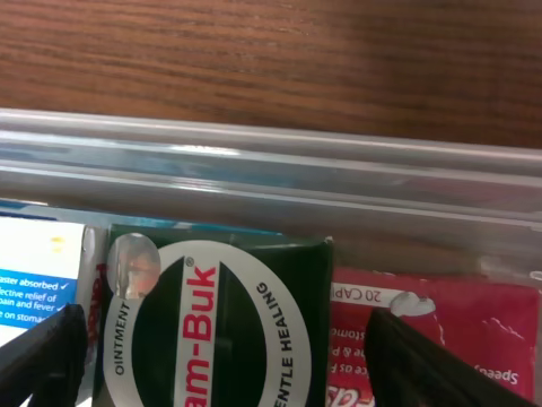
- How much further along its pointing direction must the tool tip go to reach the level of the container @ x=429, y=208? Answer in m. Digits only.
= 0.062
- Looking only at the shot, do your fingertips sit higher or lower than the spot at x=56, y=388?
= higher
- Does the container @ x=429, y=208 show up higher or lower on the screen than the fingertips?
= higher
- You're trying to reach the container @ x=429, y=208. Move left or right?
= right
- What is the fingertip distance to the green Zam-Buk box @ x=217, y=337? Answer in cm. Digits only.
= 0.7
